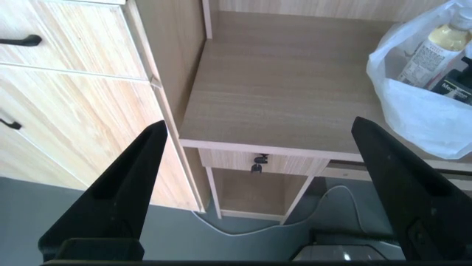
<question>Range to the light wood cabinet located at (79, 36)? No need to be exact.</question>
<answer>About 359 millimeters.</answer>
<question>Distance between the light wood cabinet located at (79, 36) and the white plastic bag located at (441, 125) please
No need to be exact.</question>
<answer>About 602 millimeters.</answer>
